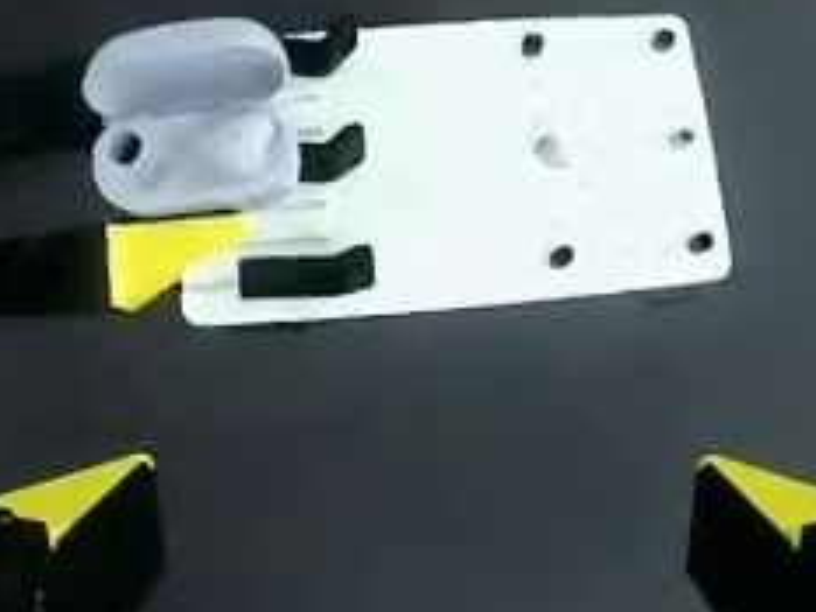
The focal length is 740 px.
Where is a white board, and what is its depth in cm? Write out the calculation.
Pixel: (551, 176)
Endpoints: (438, 27), (459, 306)
Span in pixels = √((459 - 438)² + (306 - 27)²) = 280 px
Actual span ≈ 15.6 cm
Depth = focal length · actual span / span in pixels = 740 · 15.6 / 280 = 41.2 cm
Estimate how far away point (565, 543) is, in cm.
36.1
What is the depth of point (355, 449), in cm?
36.5
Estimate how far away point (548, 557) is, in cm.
35.9
